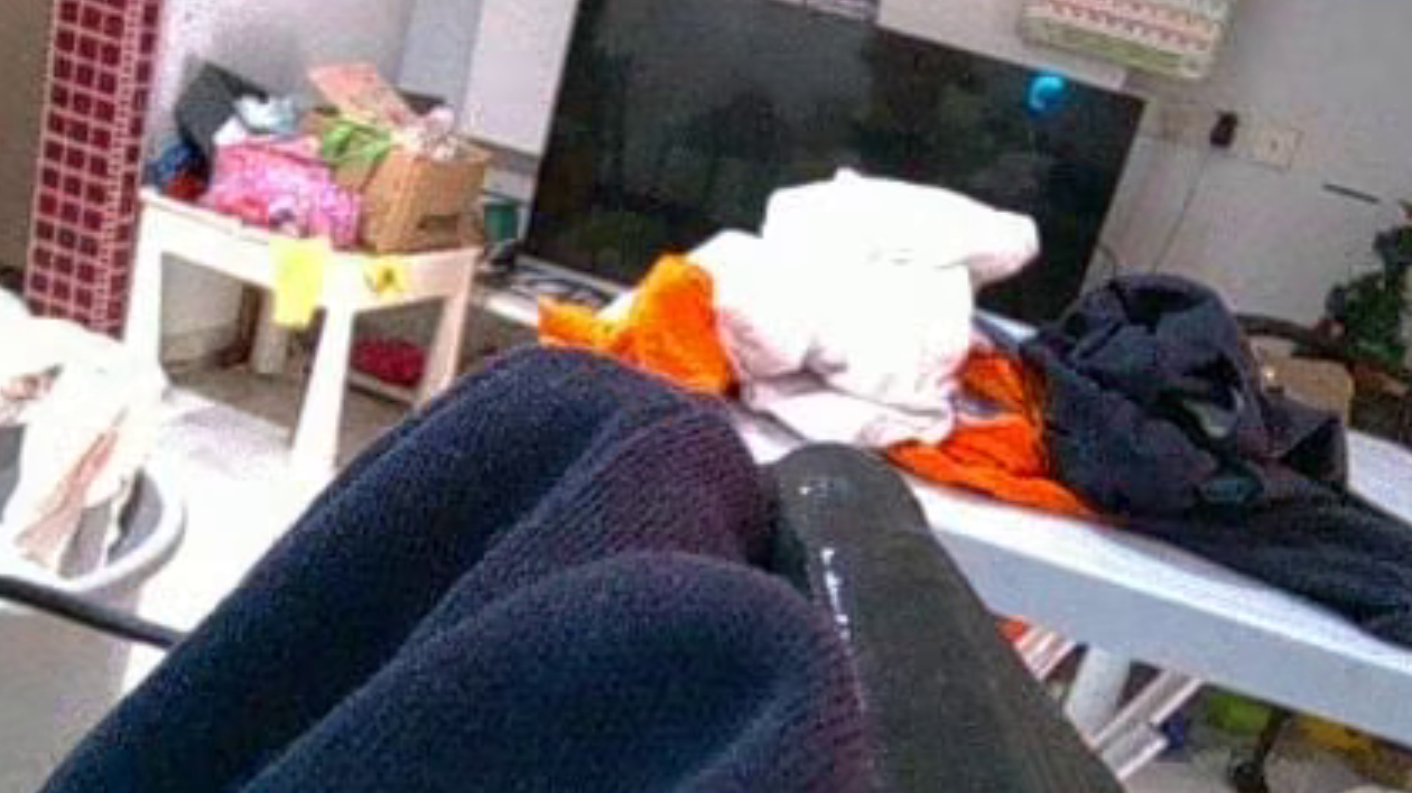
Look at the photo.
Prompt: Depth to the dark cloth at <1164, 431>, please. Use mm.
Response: From the viewpoint of this photo, the dark cloth at <1164, 431> is 847 mm away.

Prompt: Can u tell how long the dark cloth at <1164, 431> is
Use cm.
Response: The true length of the dark cloth at <1164, 431>, not its pixel size, is 29.0 cm.

